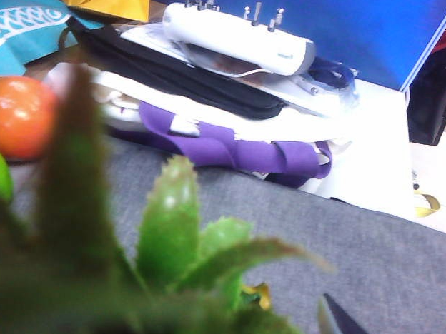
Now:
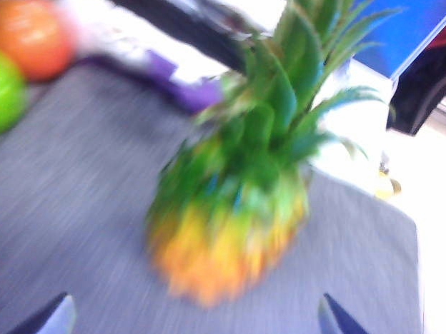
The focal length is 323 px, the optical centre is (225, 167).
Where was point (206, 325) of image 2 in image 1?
out of view
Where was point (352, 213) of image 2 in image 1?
[399, 247]
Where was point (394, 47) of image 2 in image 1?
[397, 59]
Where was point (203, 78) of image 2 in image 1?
[200, 127]
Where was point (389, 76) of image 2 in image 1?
[398, 89]
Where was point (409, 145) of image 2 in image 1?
[435, 156]
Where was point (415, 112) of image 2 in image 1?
[433, 121]
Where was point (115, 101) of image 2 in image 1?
[110, 168]
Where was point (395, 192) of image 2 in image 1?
[435, 208]
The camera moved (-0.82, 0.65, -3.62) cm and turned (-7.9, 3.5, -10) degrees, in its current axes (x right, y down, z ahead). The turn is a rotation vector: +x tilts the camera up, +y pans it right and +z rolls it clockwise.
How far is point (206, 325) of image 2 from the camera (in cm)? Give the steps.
Match in image 1: out of view, so can't triangulate
Depth ≈ 24.7 cm
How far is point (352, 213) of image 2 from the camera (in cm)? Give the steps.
Match in image 1: (399, 247)
Lens distortion: small
Corrected for the turn = (399, 247) rotated by (7.9, -3.5, 10) degrees = (358, 225)
Disparity in y = 225 - 213 = 12 px
Pixels from centre = 225 - 167 = 58 px
Depth = (focal length · move down - pixels from centre · move ahead) / disparity = (323 · 0.65 - 58 · (-3.62)) / 12 = (209.95 - (-209.96)) / 12 = 419.91 / 12 = 35.0 cm
